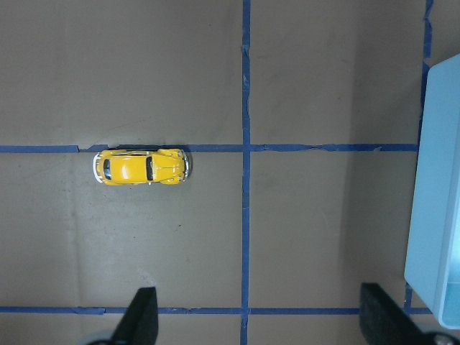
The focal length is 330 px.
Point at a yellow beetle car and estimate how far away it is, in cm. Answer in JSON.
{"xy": [116, 167], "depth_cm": 41.5}
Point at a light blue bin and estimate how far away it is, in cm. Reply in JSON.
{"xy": [432, 273], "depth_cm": 39.7}
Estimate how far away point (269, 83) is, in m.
0.441
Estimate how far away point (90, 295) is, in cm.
48.9
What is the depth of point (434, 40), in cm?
42.9
